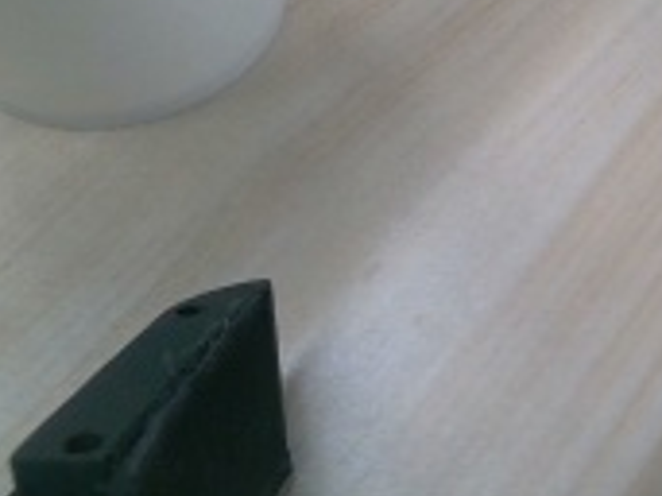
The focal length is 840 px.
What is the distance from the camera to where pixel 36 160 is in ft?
0.447

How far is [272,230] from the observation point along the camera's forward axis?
0.126m

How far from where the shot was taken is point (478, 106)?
5.24 inches

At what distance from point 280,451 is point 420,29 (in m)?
0.074

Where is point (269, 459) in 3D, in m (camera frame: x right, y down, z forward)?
(-0.007, 0.024, 0.098)

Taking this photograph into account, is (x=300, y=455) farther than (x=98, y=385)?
Yes

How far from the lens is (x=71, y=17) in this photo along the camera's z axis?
0.118 m

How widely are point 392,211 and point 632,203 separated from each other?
0.036 m

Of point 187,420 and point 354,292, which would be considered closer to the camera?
point 187,420

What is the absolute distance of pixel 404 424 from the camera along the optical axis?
110mm

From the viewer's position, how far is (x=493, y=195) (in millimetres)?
125

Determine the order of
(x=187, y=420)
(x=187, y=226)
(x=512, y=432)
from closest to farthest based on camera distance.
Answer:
(x=187, y=420) < (x=512, y=432) < (x=187, y=226)

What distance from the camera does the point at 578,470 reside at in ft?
0.341

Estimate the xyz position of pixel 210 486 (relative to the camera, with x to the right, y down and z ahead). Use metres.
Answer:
(-0.010, 0.021, 0.077)

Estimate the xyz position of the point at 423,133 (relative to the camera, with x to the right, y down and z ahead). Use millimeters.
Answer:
(15, -18, 132)

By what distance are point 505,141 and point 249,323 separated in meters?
0.060

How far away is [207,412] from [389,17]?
0.088 m

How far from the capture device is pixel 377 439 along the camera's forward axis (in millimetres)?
109

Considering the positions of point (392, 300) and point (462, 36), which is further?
point (462, 36)

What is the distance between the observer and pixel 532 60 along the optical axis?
13.7cm

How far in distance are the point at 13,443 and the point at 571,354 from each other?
73mm

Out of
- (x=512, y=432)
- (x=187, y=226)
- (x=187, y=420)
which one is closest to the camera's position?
(x=187, y=420)

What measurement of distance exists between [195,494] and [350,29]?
0.090 metres
